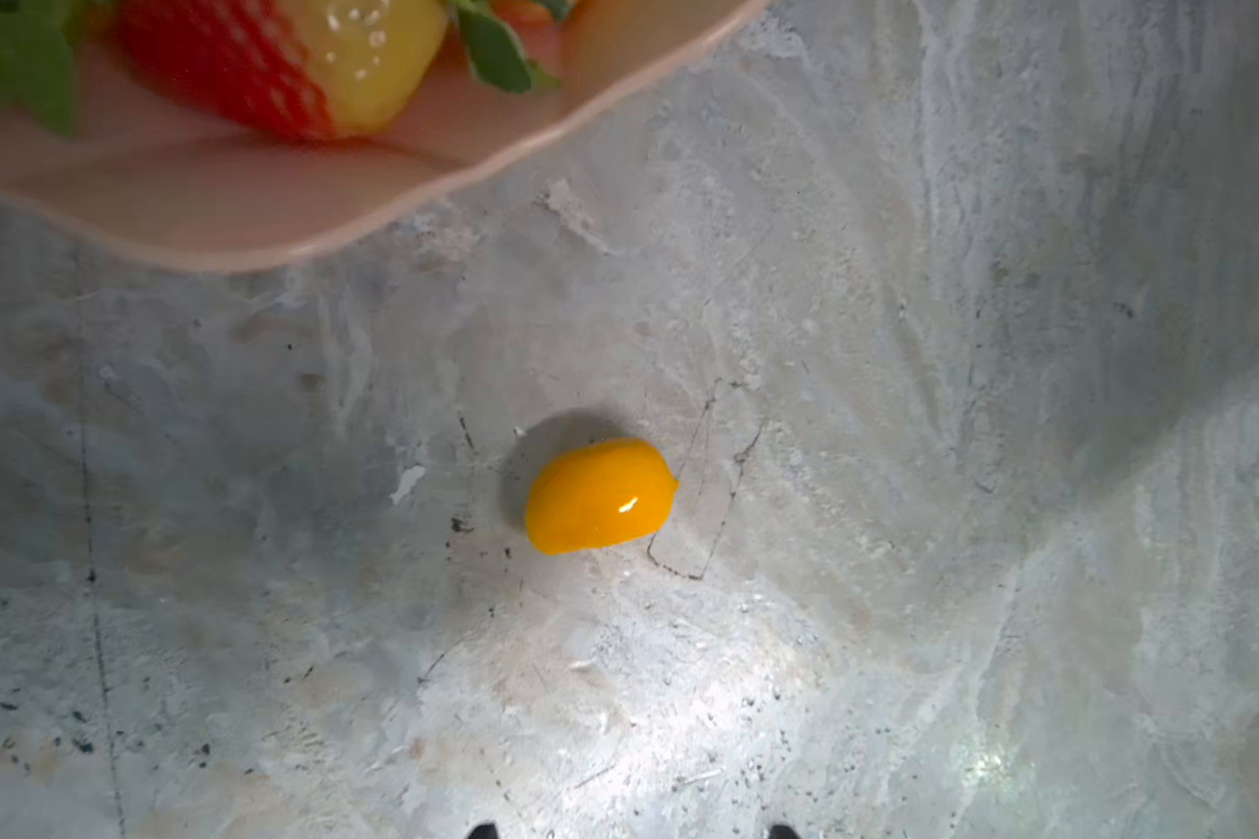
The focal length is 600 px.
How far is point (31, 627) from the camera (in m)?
0.142
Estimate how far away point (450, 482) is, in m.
0.161
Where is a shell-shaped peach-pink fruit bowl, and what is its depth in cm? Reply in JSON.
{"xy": [195, 195], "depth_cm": 9.7}
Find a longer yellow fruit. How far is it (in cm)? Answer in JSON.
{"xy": [605, 488], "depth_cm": 15.0}
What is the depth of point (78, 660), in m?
0.145
